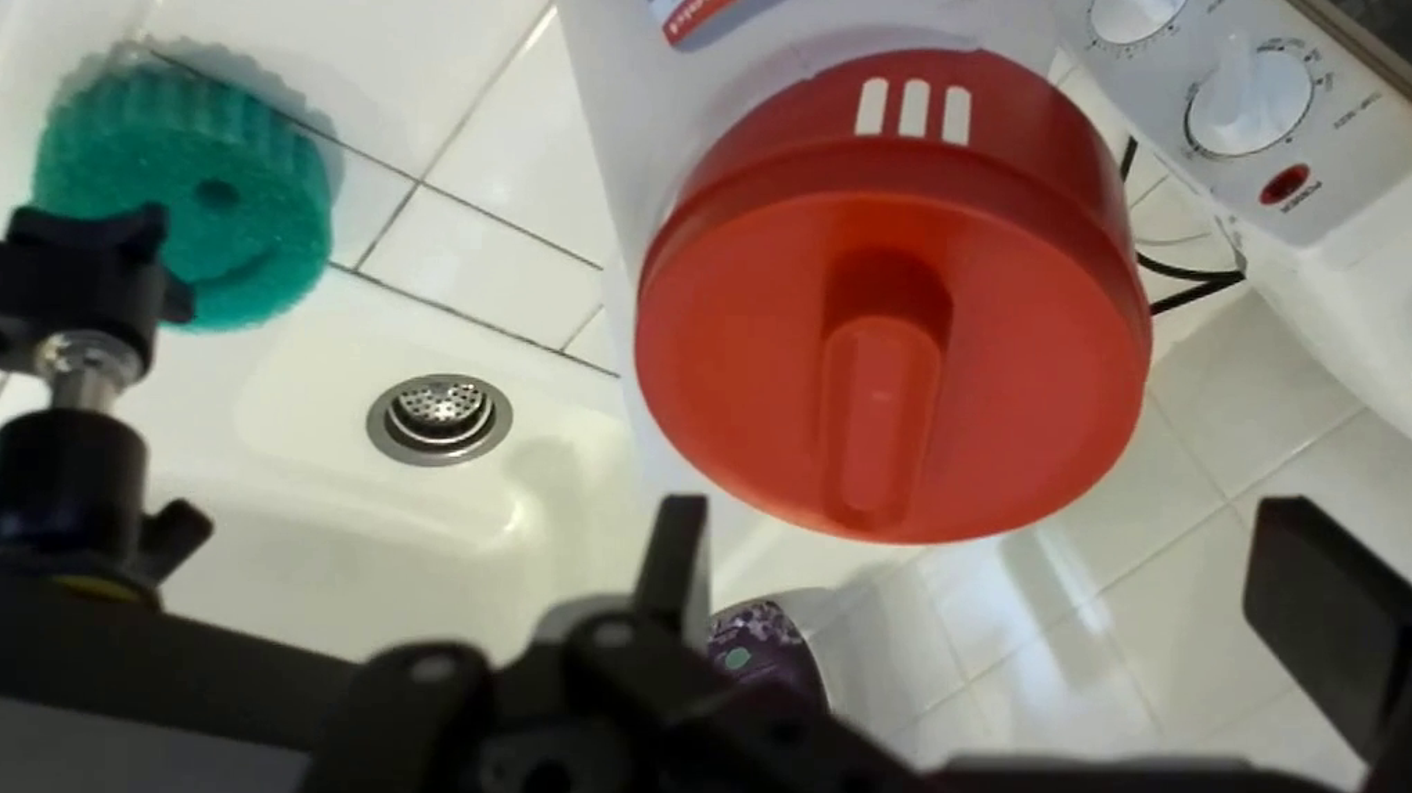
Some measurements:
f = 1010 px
To swap the lid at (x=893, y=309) and the green round sponge, which way should someone at the camera slide the green round sponge, left or right?
[A] right
[B] left
A
If I put my fingers on the left side of the lid, from the camera's view, are they between the lid and the green round sponge?
[A] yes
[B] no
A
If this photo were converted to a disparity image with closer points shown lighter, which would be darker, the lid or the green round sponge?
[A] the lid
[B] the green round sponge
B
If they were matching objects, which would take up fewer pixels in this wrist-camera shot, the lid or the green round sponge?
[A] the green round sponge
[B] the lid
A
Which has less clearance from the photo's bottom edge, the lid or the green round sponge?
[A] the green round sponge
[B] the lid
B
